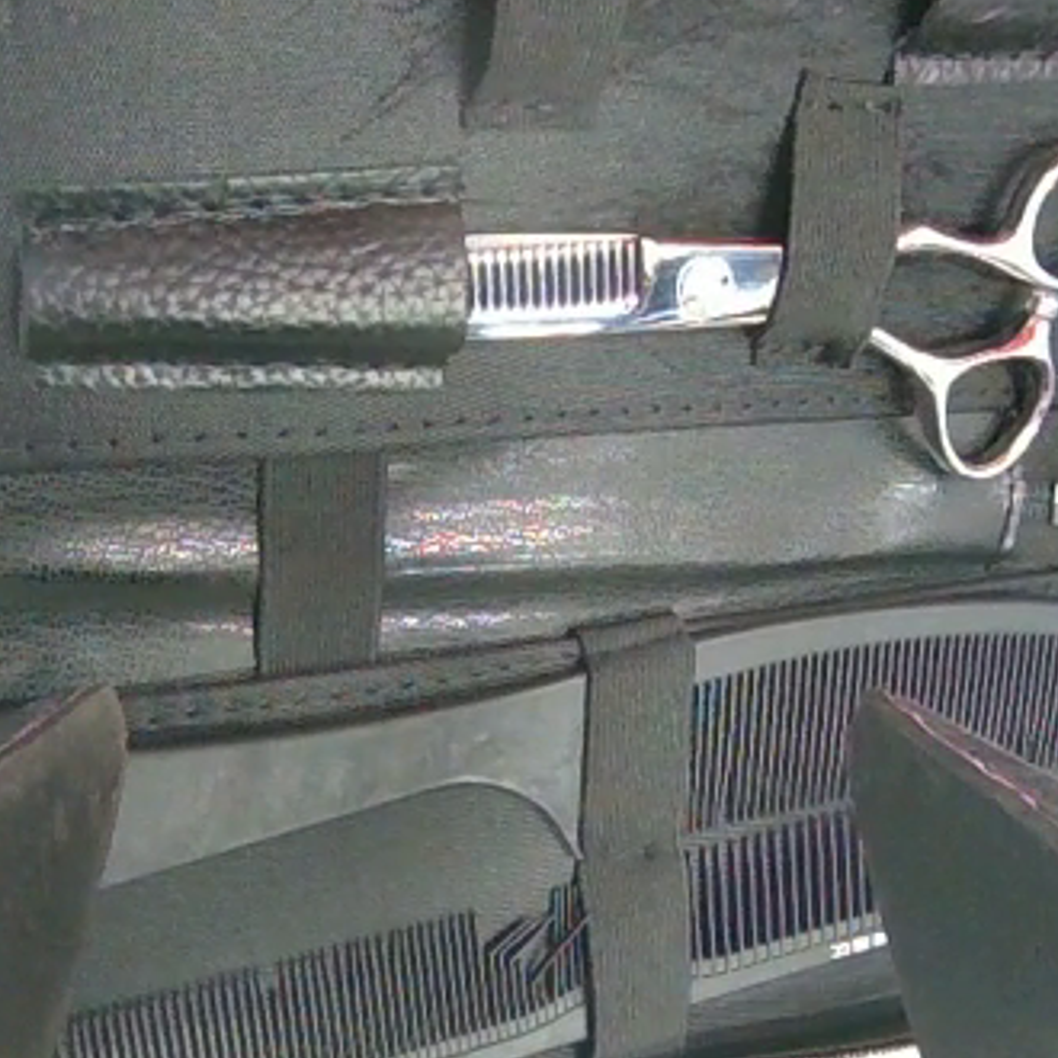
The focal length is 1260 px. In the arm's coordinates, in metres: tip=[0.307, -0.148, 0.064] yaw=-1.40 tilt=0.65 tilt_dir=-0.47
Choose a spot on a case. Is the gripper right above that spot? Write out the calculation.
Case: pixel (136, 11)
Going straight down, the gripper lands at: (380, 606)
Gap right in the picture: about -0.027 m
Gap up in the picture: about 0.078 m
Picture right, in the arm's axes = (cos(yaw), sin(yaw)) = (cos(-1.40), sin(-1.40)) = (0.170, -0.985)
Picture up, in the arm's axes = (-sin(yaw), cos(yaw)) = (0.985, 0.170)
Move = gap right * picture right + gap up * picture up = -0.027 * (0.170, -0.985) + 0.078 * (0.985, 0.170) = (0.072, 0.040) m
New position = tip + move = (0.307, -0.148) + (0.072, 0.040) = (0.379, -0.108) m
Length of the move = sqrt(0.072^2 + 0.040^2) = 0.082 m
Lined up (within 0.02 m)? 0.082 >= 0.02, so no
